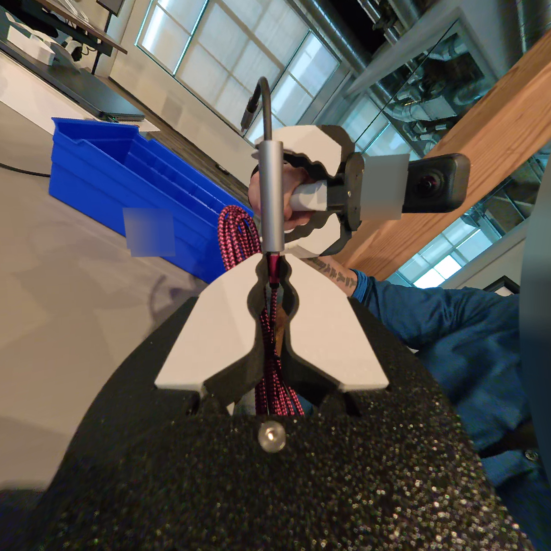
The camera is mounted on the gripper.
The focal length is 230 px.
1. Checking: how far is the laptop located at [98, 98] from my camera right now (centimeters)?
~47.0cm.
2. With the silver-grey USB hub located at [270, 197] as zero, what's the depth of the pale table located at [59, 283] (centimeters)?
~12.8cm.
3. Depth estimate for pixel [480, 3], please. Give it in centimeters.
~151.3cm.
